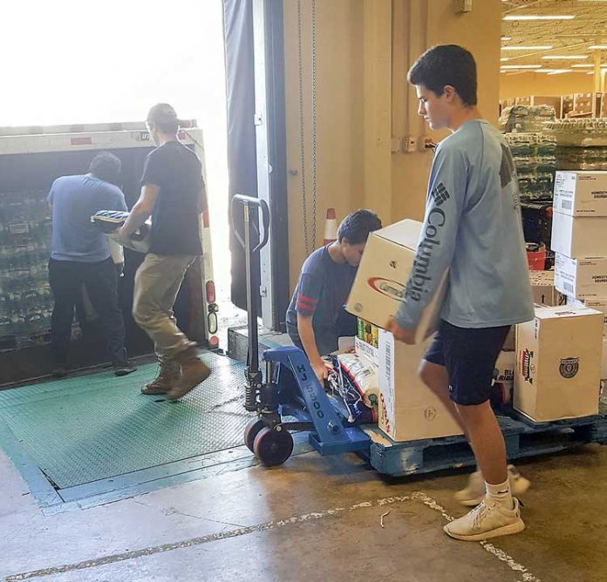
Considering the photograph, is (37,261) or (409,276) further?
(37,261)

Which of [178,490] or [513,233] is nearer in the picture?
[513,233]

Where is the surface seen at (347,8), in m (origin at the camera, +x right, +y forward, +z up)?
(0.30, 5.21, 1.93)

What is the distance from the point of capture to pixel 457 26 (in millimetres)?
5578

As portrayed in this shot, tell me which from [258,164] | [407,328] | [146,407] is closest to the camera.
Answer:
[407,328]

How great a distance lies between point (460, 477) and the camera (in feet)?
10.8

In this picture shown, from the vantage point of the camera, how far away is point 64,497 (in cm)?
333

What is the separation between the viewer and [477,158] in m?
2.54

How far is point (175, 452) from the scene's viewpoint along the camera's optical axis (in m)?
3.78

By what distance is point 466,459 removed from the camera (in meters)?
3.33

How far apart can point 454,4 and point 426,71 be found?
10.7 feet

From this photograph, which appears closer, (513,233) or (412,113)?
(513,233)

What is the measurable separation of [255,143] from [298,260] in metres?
0.90

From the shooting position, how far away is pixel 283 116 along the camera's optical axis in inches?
203

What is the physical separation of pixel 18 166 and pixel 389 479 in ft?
11.6

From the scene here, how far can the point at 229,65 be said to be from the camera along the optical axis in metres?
5.46

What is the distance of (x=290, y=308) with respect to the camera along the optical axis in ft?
12.5

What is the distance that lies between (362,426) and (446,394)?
0.64 metres

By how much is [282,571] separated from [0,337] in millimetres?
3495

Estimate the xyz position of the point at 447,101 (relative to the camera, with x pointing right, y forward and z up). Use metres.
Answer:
(0.50, 2.63, 0.65)

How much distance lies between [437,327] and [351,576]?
91cm

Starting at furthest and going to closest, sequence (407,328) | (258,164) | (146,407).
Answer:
(258,164)
(146,407)
(407,328)

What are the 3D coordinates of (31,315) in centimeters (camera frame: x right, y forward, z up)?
(-195, 548, -18)
